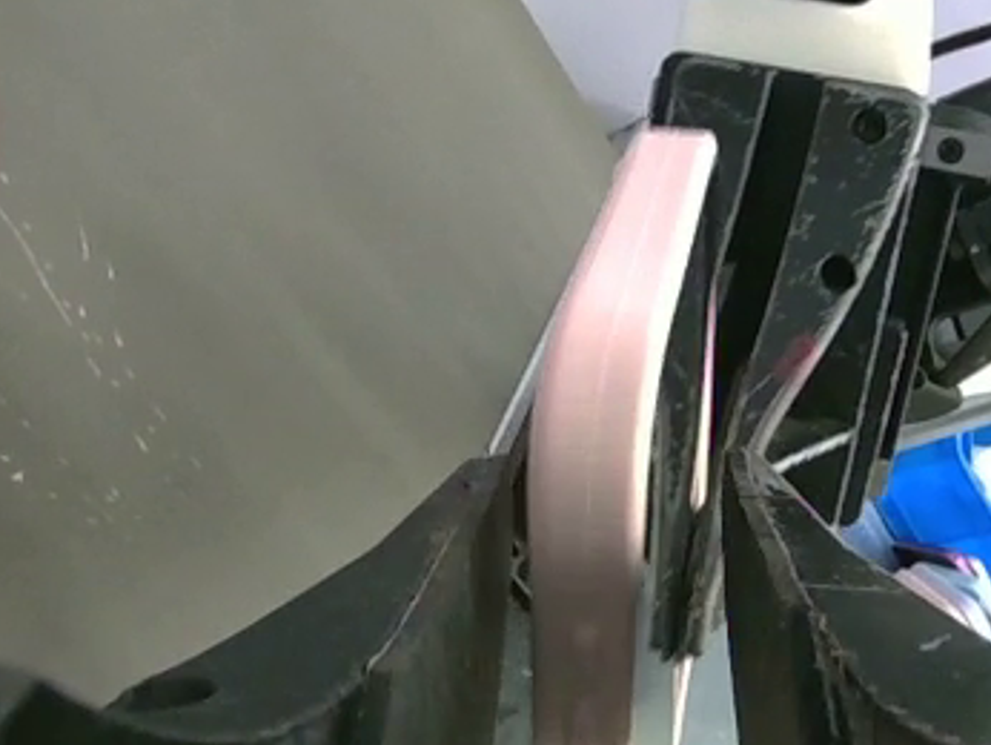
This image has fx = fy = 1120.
Please find the distance between the phone and the gripper's fingertips.
(1) 10 mm (2) 18 mm (3) 33 mm
3
